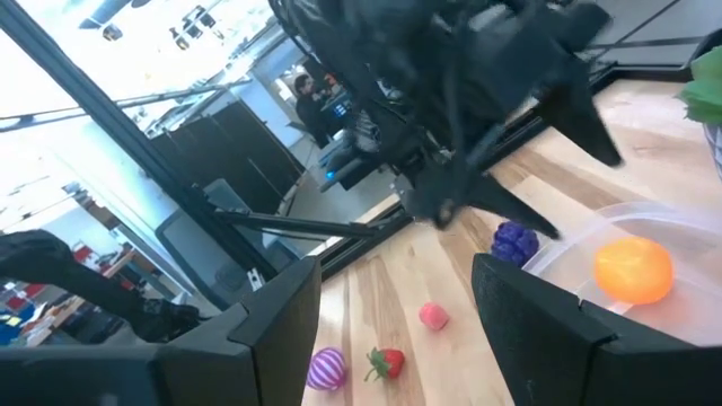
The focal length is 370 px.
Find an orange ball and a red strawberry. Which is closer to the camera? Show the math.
Orange ball: pixel (633, 261), depth ≈ 28.6 cm
Red strawberry: pixel (387, 360), depth ≈ 41.3 cm
Compare the depths: 28.6 < 41.3
Closer: orange ball
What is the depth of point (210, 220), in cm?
66.8
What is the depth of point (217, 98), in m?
4.442
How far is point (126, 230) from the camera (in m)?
3.677
